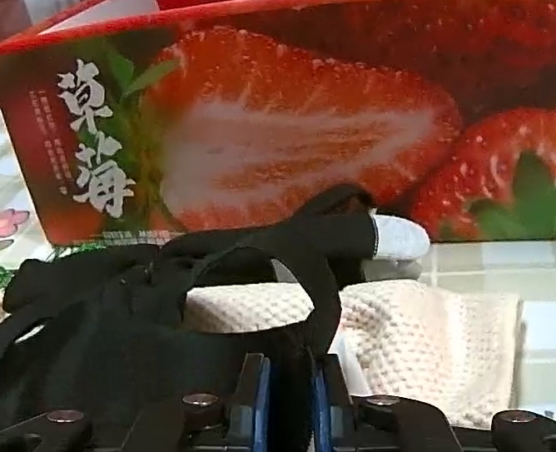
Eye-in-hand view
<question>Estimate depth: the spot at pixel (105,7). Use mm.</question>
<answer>Looks like 428mm.</answer>
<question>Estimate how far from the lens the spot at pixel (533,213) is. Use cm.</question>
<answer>Close to 28.7cm.</answer>
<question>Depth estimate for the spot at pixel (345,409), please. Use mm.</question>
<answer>102mm.</answer>
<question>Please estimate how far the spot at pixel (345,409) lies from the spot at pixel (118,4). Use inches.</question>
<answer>~16.6in</answer>
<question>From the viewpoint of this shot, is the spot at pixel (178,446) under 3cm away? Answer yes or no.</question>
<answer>no</answer>
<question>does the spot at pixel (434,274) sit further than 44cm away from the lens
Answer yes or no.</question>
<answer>no</answer>
